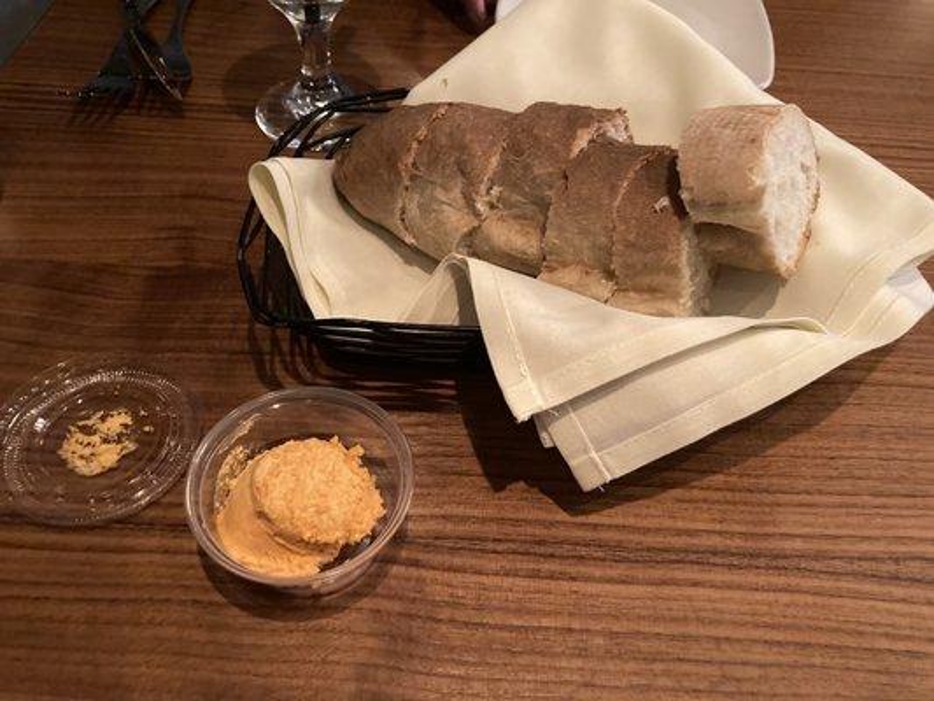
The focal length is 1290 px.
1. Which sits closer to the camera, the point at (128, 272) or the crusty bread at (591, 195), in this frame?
Pretty sure it's the crusty bread at (591, 195).
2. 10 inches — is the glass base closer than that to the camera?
no
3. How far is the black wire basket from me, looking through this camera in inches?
22.4 inches, roughly.
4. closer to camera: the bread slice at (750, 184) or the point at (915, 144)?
It's the bread slice at (750, 184).
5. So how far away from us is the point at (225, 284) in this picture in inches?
About 23.2 inches from the camera.
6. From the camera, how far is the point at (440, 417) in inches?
21.1 inches.
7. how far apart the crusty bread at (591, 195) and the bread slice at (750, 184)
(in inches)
Roughly 2.5 inches in a straight line.
